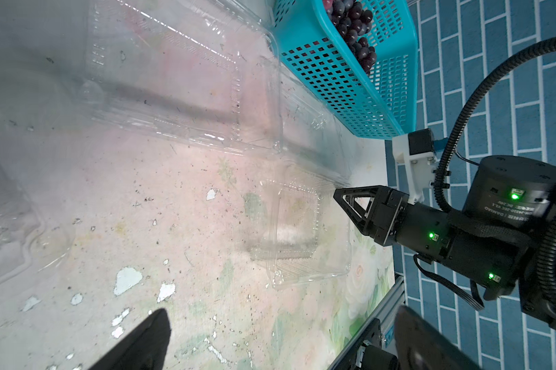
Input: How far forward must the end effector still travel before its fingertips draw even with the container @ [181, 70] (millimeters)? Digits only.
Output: 185
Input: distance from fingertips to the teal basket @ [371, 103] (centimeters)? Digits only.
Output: 31.8
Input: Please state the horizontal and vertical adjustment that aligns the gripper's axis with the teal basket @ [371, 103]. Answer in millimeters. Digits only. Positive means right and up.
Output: 133, 31
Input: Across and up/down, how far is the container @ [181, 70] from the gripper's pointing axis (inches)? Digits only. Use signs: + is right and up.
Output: -3.9, 3.0
